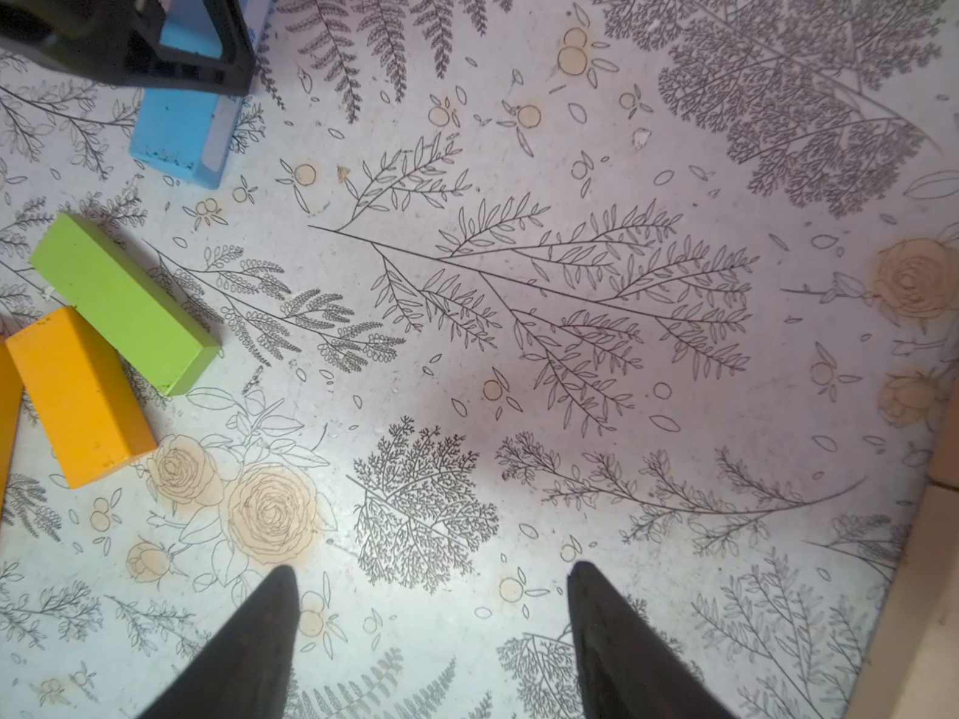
how much to move the arm left or right and up or down so it lines up with the green block @ <167, 346>
Use inches. Round it. Answer in JSON. Count right and down as positive. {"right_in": -4, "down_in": -1}
For the hand to aim right at the short yellow block @ <66, 361>, up or down according to its camera? Answer in JSON. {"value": "up"}
Estimate the distance between the fingertips and the blue block @ <180, 143>. Use inches. Round it. Answer in JSON. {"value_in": 6}
Need the left-right offset of the short yellow block @ <66, 361> wrt the fingertips. Use inches. Round it. Answer in JSON. Positive means right. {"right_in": -6}
How much approach distance remains between the fingertips and the green block @ <167, 346>, in inches? Round it. Answer in JSON. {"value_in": 3}
How far in the gripper's pointing direction does the short yellow block @ <66, 361> lie beyond the fingertips, in inches? Round it. Answer in JSON. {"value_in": 3}
